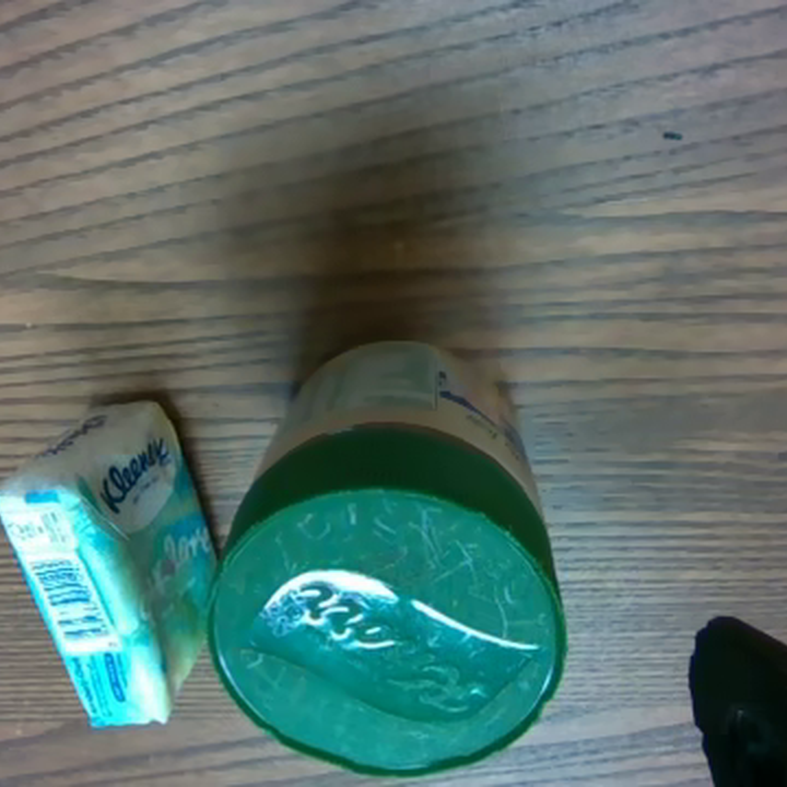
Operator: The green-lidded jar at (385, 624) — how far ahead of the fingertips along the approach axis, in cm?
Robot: 2.4 centimeters
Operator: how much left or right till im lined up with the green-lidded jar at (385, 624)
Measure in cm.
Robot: right by 0.6 centimeters
